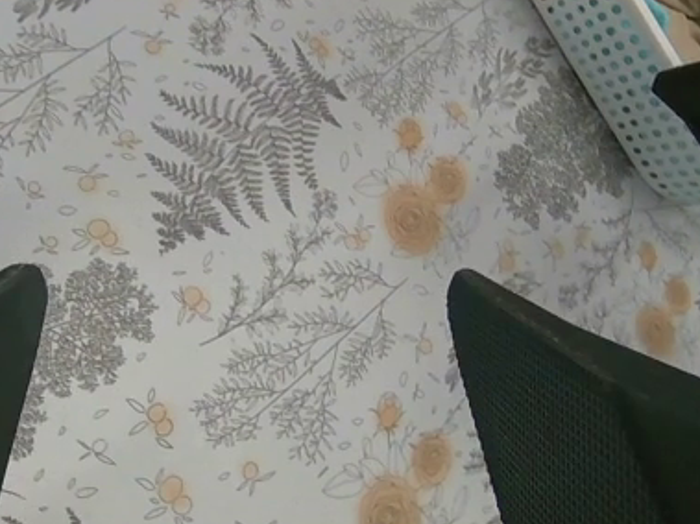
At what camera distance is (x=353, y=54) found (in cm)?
45.5

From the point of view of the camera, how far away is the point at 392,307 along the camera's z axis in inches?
17.28

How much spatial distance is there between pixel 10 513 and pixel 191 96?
226 millimetres

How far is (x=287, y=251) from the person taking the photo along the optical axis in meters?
0.406

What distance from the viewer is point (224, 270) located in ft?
1.261

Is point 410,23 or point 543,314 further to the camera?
point 410,23

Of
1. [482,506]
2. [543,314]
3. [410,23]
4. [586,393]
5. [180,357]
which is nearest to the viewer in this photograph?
[586,393]

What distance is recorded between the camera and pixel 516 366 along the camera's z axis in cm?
11.7

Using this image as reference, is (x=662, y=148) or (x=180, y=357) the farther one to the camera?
(x=662, y=148)

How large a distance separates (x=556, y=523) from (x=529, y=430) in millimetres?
13

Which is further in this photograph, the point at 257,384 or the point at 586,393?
the point at 257,384

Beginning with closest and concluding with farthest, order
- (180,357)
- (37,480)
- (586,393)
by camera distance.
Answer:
1. (586,393)
2. (37,480)
3. (180,357)

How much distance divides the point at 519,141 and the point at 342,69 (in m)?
0.145

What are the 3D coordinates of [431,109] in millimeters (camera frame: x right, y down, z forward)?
(53, -100, 481)

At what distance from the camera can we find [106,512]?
33.4cm

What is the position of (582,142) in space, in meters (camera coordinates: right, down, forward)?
(0.169, -0.088, 0.553)

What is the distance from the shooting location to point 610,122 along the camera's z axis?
1.826 ft

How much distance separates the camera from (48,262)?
1.099 feet

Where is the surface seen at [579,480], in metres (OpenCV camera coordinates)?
(0.028, 0.027, 0.098)

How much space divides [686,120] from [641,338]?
0.689ft

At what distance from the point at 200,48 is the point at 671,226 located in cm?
39.2

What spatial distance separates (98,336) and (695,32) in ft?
1.480

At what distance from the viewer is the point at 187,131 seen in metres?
0.385
